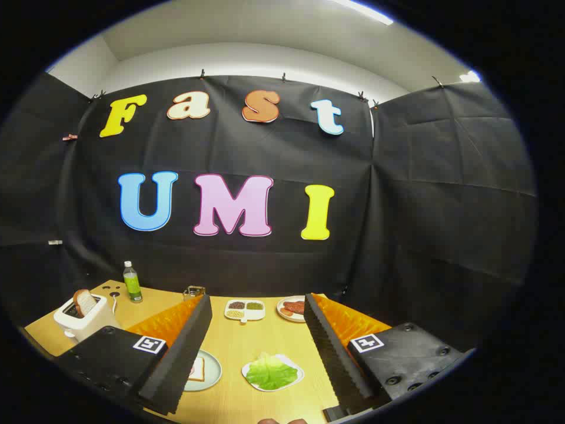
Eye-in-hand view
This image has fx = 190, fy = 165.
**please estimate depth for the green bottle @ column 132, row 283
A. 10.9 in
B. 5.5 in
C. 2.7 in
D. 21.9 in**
D. 21.9 in

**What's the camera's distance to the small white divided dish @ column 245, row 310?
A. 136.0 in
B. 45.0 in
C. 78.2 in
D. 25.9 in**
D. 25.9 in

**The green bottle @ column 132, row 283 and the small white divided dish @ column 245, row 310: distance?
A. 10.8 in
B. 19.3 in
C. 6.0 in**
B. 19.3 in

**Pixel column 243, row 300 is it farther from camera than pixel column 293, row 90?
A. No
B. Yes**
A. No

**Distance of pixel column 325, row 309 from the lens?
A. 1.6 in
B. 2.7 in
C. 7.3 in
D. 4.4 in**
D. 4.4 in

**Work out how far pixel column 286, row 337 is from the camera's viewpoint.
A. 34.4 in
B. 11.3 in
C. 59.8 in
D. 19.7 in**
D. 19.7 in

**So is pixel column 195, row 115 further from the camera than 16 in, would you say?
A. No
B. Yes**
B. Yes

